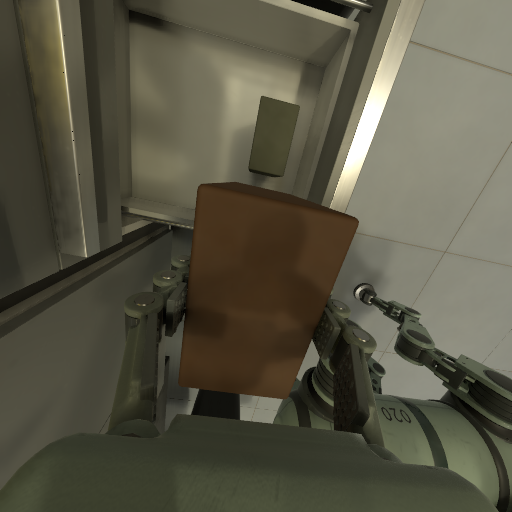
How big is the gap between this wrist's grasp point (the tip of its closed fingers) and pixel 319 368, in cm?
35.2

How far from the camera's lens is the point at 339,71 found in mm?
371

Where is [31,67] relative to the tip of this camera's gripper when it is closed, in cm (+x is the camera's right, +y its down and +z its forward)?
(-20.9, -19.6, 3.4)

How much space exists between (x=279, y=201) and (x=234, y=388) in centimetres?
11.8

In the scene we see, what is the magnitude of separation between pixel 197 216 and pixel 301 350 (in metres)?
0.094

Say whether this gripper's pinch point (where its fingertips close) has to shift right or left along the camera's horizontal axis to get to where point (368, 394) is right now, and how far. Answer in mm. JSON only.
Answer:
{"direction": "right", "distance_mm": 41}

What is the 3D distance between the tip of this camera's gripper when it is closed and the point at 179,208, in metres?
0.495

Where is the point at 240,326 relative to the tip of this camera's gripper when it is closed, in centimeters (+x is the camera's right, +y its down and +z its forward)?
(-0.6, 2.1, -4.3)

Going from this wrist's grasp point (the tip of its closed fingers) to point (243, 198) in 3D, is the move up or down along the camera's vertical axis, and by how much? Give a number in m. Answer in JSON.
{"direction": "up", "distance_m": 0.042}

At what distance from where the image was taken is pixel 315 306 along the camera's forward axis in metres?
0.102

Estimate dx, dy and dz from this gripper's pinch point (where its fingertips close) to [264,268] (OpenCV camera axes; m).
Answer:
(0.007, -0.012, -0.055)

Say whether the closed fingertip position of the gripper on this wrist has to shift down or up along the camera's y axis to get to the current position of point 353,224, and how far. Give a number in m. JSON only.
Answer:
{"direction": "up", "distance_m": 0.032}

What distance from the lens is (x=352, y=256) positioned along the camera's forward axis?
85.7cm

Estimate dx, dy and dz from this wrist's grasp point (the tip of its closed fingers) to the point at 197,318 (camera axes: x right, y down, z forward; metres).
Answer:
(-0.029, 0.016, -0.045)

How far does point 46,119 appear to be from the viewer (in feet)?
0.648

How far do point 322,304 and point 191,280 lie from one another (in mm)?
68

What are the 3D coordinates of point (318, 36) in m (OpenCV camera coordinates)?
(0.123, -0.434, 0.382)

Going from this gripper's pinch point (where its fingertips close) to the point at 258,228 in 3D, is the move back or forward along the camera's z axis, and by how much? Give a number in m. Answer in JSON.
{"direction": "back", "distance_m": 0.062}

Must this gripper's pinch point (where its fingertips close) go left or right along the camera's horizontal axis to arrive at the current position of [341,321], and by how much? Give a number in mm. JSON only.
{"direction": "right", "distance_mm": 48}

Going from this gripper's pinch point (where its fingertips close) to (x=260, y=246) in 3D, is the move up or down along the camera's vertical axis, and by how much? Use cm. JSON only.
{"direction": "up", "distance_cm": 2.2}
